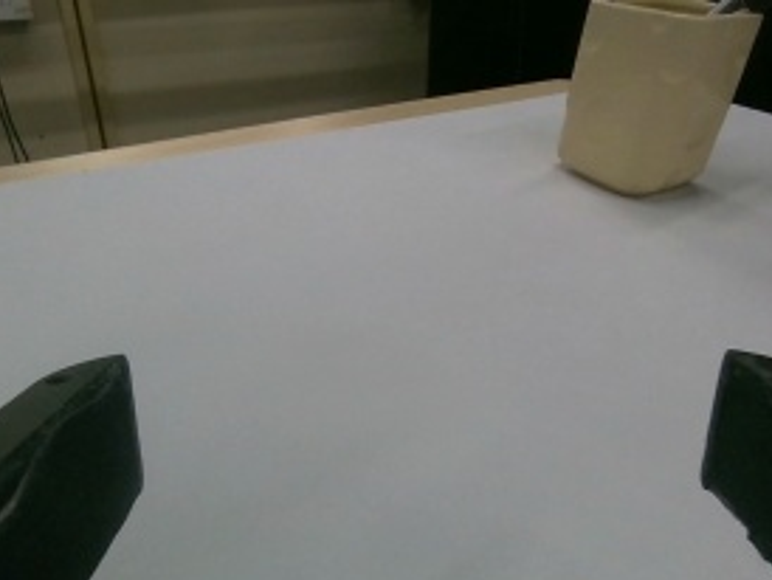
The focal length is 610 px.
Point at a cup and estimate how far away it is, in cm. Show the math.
Location: (660, 57)
Opposite edges: (572, 76), (726, 112)
Size in the image = sqrt((726 - 572)^2 + (112 - 76)^2) = 158 px
True size: about 9.8 cm
Depth = focal length * true size / size in the image = 610 * 9.8 / 158 = 37.8 cm
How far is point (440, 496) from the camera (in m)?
0.196
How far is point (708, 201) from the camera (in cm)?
40.4
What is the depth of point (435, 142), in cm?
47.0
